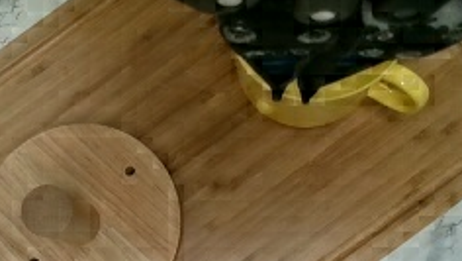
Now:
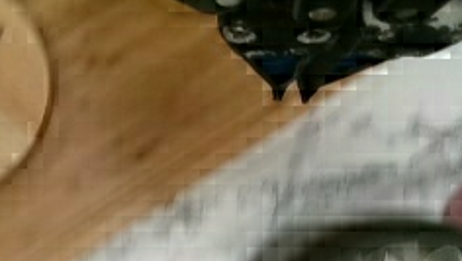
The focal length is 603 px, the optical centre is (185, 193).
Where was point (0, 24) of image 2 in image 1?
[131, 162]
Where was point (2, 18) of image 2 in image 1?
[132, 156]
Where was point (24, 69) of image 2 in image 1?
[156, 202]
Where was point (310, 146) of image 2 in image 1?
[444, 249]
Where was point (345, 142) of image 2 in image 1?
out of view
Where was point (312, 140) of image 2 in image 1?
[446, 243]
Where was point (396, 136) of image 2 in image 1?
out of view
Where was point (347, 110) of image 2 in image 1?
out of view
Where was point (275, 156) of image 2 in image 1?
out of view
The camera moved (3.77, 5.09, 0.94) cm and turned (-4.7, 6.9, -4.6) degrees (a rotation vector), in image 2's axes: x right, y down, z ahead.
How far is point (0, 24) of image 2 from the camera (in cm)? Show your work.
Same point in image 1: (131, 162)
Lens distortion: small
With the camera's turn undone = (131, 162) rotated by (4.7, -6.9, 4.6) degrees = (61, 104)
Parallax in y = 104 − 24 = 80 px
Pixels from centre = 104 − 193 = -89 px
Depth = (focal length × move down − pixels from centre × move ahead) / parallax = (603 × 5.09 − (-89) × 0.94) / 80 = (3069.27 − (-83.66)) / 80 = 3152.93 / 80 = 39.4 cm
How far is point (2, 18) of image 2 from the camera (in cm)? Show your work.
Same point in image 1: (132, 156)
Lens distortion: small
With the camera's turn undone = (132, 156) rotated by (4.7, -6.9, 4.6) degrees = (62, 98)
Parallax in y = 98 − 18 = 80 px
Pixels from centre = 98 − 193 = -95 px
Depth = (focal length × move down − pixels from centre × move ahead) / parallax = (603 × 5.09 − (-95) × 0.94) / 80 = (3069.27 − (-89.3)) / 80 = 3158.57 / 80 = 39.5 cm
